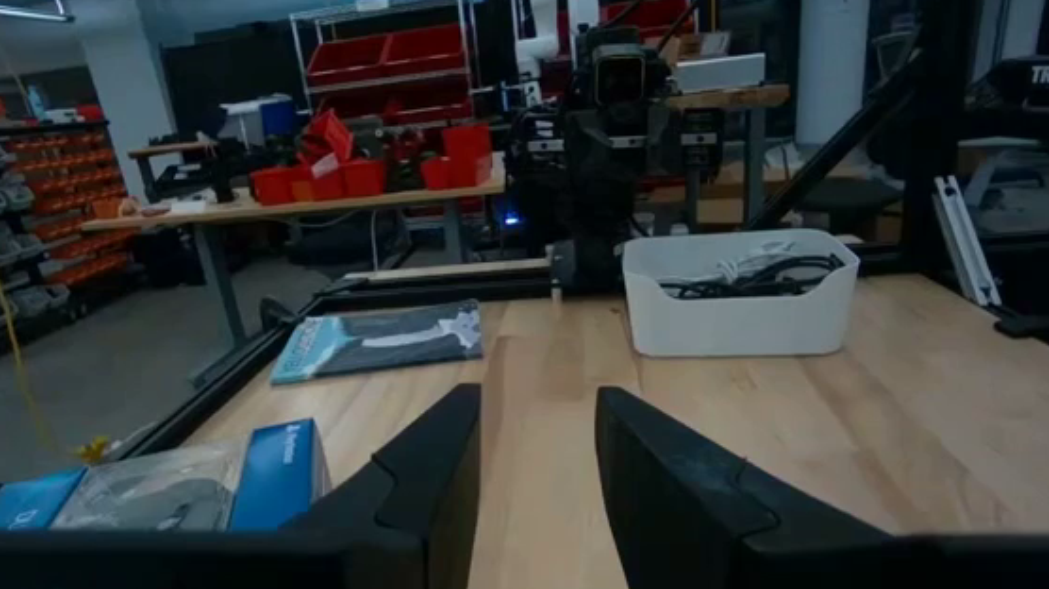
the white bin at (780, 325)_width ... 188 mm.
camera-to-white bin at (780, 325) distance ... 527 mm.
